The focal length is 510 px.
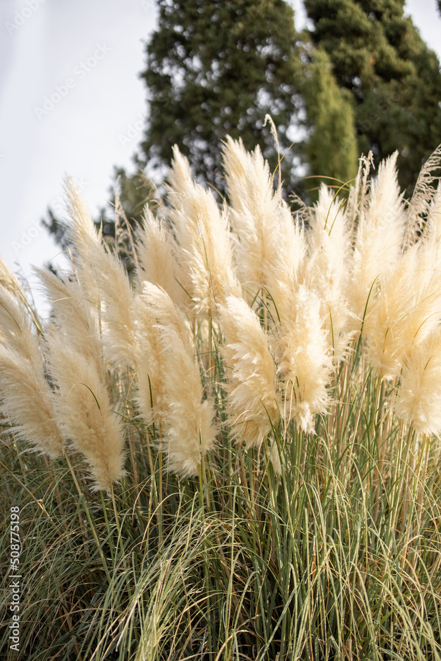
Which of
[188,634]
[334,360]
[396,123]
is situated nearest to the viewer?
[188,634]

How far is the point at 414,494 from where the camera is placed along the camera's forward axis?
2.00 metres

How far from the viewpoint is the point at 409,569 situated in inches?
75.2

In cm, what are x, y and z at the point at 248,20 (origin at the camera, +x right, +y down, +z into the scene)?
(85, -928, 1532)

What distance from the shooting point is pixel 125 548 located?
1903 millimetres

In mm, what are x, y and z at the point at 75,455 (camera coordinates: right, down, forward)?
(-667, 574, 2348)

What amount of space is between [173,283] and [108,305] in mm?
346

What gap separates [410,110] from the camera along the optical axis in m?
14.5

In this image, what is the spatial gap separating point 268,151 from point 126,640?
1491 centimetres

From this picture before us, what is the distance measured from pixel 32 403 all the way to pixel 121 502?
2.00 ft

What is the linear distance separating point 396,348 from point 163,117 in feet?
50.8

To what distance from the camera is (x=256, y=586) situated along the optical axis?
163 cm

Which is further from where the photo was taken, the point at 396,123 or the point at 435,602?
the point at 396,123

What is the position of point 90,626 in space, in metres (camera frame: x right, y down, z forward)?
(-0.39, 0.88, 1.53)

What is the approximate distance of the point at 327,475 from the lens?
1.79 m

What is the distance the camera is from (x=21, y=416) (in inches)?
66.1

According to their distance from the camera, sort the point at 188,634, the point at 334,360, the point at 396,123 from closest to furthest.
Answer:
the point at 188,634, the point at 334,360, the point at 396,123

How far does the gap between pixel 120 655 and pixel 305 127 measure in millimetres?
14969

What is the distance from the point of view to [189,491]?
6.48 ft

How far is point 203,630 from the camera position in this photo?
1.70m

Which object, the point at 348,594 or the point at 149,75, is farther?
the point at 149,75

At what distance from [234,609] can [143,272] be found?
126 cm

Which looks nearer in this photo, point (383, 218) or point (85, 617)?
point (85, 617)
